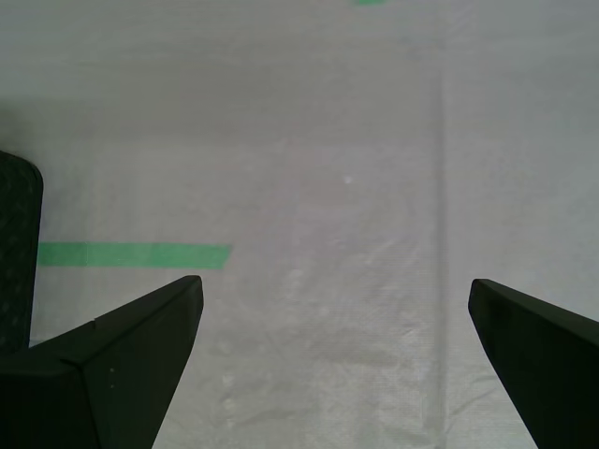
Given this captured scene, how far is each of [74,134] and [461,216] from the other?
1.024 ft

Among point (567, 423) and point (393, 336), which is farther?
point (393, 336)

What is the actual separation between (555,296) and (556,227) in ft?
0.17

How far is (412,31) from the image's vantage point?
0.28m

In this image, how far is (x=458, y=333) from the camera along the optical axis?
0.880 feet

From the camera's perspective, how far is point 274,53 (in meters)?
0.28

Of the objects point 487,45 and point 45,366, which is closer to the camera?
point 45,366

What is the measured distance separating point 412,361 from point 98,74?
1.096 ft

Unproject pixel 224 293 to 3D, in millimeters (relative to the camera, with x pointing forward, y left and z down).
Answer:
(277, 63, 51)

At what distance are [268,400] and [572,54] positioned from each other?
0.35 metres

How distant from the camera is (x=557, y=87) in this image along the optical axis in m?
0.28

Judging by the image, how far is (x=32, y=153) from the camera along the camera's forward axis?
0.945 feet

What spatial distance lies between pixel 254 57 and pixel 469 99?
171mm

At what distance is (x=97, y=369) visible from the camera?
6.0 cm

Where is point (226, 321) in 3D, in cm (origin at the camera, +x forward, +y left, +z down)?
(27.6, 6.2, 7.3)

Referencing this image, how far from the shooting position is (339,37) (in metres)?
0.28

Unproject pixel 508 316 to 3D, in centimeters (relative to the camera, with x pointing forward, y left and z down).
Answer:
(8.9, -5.0, 2.2)

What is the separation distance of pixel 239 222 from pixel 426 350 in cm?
17.1

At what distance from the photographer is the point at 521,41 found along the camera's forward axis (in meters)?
0.28

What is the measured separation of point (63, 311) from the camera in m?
0.28

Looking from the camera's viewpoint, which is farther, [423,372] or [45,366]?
[423,372]
